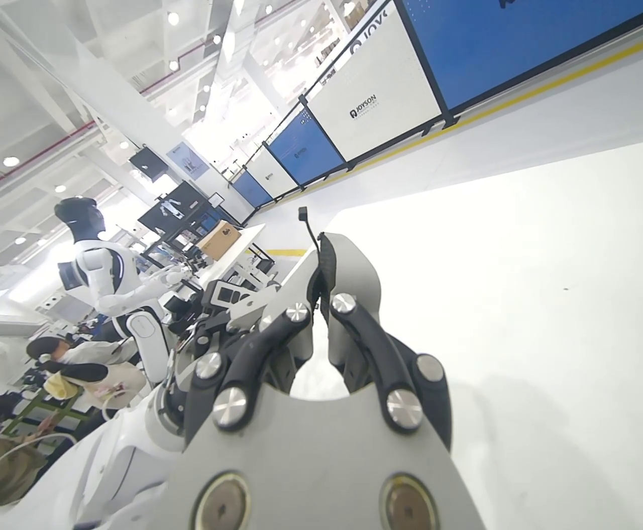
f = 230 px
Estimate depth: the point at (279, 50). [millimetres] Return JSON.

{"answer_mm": 4729}

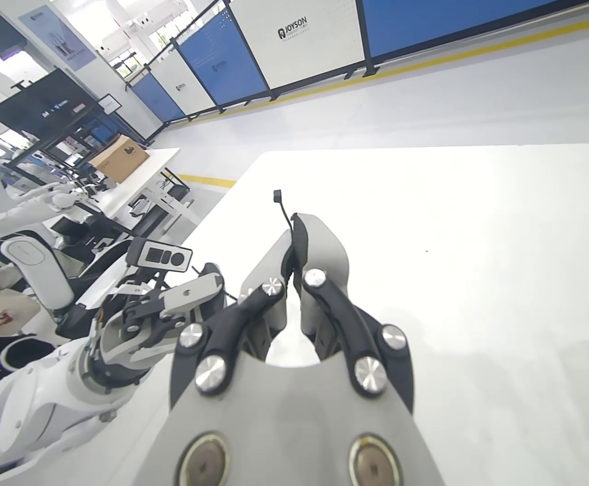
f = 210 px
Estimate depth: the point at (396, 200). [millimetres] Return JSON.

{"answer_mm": 367}

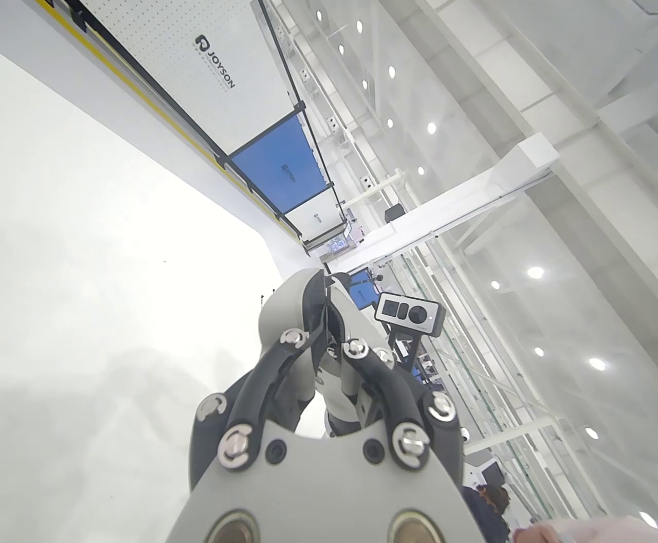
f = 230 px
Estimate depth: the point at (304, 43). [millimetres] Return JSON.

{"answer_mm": 4741}

